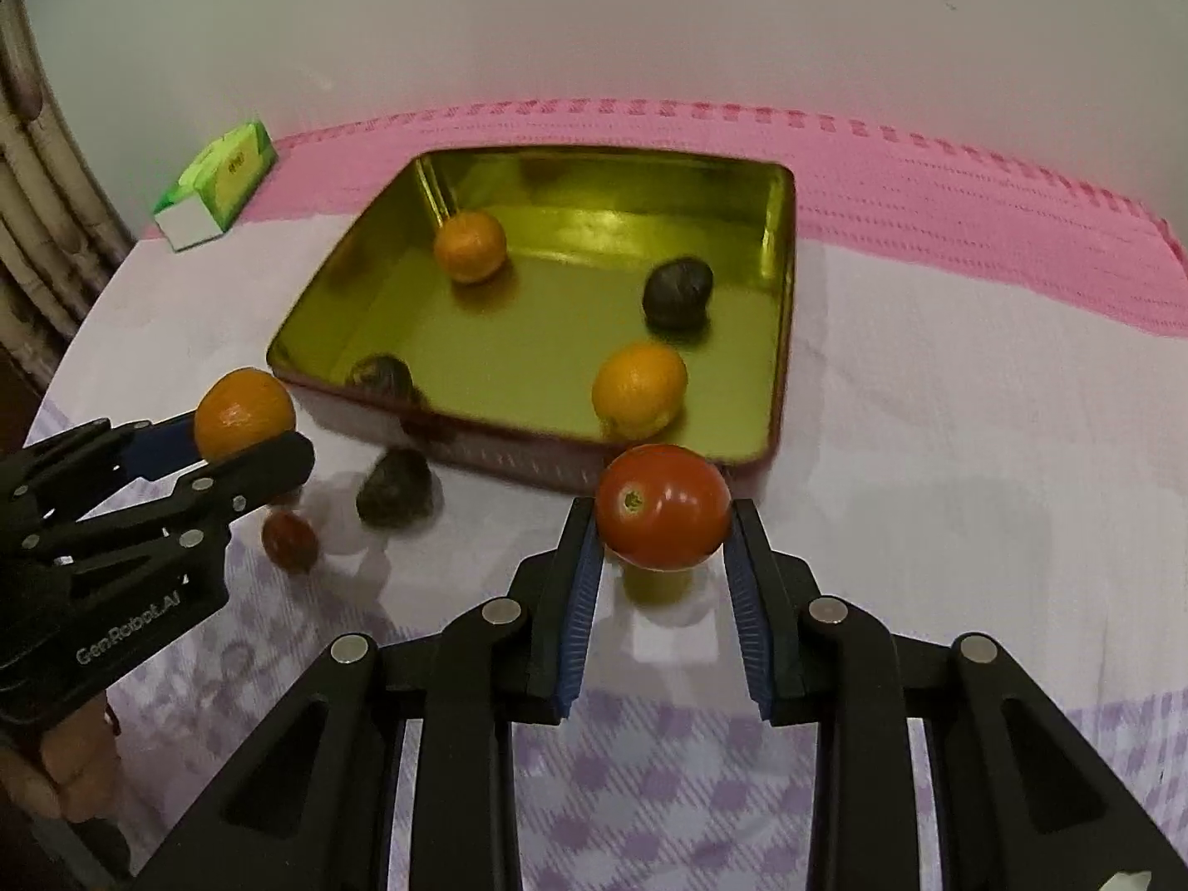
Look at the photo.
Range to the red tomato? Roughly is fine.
approximately 102 mm
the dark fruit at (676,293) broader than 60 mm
no
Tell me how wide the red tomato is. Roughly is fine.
approximately 29 mm
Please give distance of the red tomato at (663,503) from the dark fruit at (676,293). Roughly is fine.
approximately 144 mm
